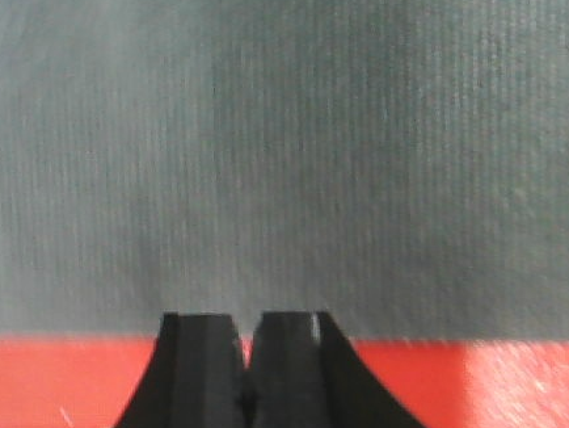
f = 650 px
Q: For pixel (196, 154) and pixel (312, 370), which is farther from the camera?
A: pixel (196, 154)
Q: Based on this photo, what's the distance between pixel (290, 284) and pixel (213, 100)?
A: 0.059 meters
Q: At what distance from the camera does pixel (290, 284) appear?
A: 0.192 meters
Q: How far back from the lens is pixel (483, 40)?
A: 0.183 meters
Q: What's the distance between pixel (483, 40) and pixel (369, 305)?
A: 0.080 meters
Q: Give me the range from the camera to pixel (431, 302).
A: 0.191 meters
